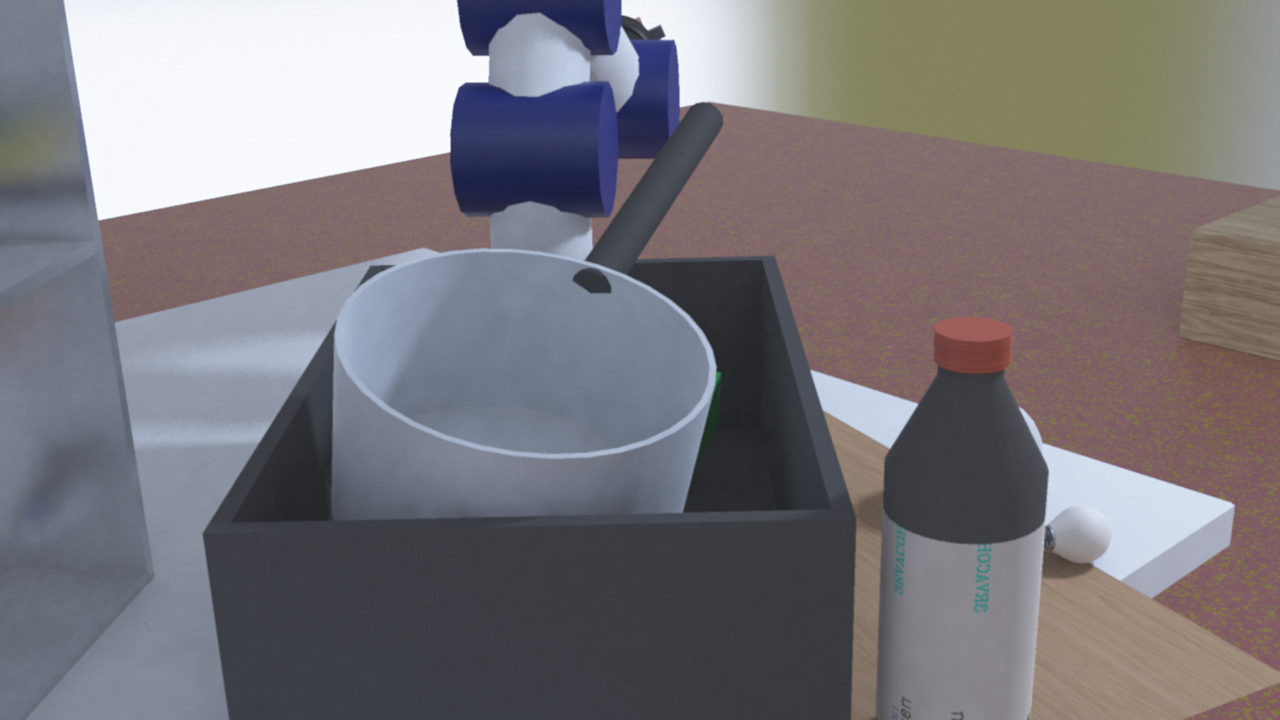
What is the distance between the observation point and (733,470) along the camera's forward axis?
90.4cm

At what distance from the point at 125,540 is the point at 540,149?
1.152 feet

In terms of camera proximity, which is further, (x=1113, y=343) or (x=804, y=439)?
(x=1113, y=343)

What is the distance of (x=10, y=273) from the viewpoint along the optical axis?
2.210 ft

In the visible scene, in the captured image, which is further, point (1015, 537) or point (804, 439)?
point (804, 439)

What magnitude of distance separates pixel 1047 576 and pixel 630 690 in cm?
28.0

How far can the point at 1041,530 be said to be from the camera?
0.579 m

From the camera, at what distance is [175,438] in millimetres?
985

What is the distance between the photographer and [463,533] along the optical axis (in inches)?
22.76

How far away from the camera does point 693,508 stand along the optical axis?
2.805 feet

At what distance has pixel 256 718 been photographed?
0.608 meters

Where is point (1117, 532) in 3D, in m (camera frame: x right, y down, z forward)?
(0.269, 0.097, 0.820)

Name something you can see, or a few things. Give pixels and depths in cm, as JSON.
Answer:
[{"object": "bottle", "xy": [962, 541], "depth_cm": 56.4}]

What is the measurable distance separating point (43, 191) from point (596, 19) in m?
0.379

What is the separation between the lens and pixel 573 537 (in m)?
0.579

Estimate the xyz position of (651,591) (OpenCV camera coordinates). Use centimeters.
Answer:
(0.5, 9.3, 58.7)

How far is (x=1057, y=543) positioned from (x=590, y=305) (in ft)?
0.922

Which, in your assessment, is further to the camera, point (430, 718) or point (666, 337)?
point (666, 337)
